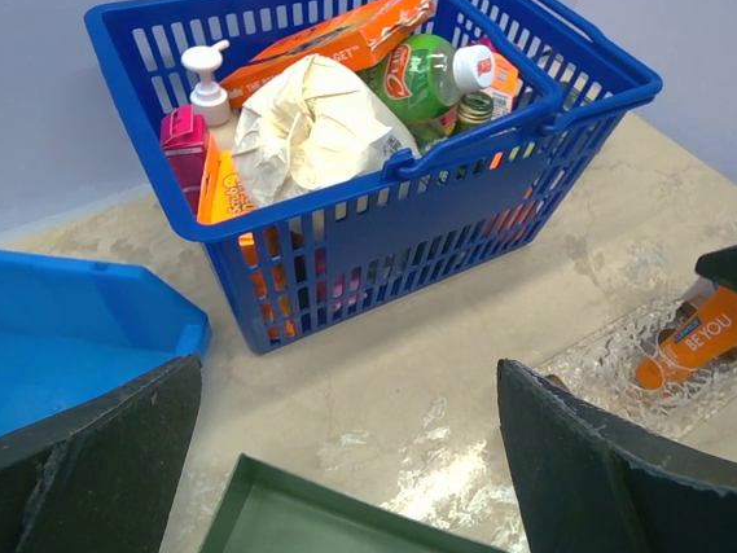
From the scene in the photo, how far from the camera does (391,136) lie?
1.075 feet

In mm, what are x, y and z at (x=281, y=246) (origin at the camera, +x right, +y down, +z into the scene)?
(-57, -19, 333)

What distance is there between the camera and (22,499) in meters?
0.071

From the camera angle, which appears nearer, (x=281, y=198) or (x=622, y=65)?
(x=281, y=198)

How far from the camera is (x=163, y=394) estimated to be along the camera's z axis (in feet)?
0.394

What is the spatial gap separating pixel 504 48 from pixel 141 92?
314mm

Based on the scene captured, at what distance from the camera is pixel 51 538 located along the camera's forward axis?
77mm

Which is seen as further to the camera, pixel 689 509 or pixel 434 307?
pixel 434 307

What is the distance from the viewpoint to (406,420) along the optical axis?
1.404 ft

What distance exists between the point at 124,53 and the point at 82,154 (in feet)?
0.462

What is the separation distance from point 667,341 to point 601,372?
70 millimetres

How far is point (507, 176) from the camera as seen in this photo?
1.328 ft

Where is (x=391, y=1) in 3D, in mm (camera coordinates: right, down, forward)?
(17, -202, 374)

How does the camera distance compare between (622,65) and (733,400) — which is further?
(733,400)

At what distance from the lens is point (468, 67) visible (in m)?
0.351

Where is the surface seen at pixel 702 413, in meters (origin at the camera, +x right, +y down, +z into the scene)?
(0.305, 0.125, 0.450)

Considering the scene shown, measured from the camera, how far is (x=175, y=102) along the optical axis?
492mm

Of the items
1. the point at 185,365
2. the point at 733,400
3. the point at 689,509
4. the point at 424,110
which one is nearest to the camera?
the point at 689,509

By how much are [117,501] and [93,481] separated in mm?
11

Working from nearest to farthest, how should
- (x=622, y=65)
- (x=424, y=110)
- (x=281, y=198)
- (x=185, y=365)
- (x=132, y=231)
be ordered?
1. (x=185, y=365)
2. (x=281, y=198)
3. (x=424, y=110)
4. (x=622, y=65)
5. (x=132, y=231)

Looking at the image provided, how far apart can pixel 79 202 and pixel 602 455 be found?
60.4cm

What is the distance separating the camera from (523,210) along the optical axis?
47.6 cm

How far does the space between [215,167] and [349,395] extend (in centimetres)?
21.7
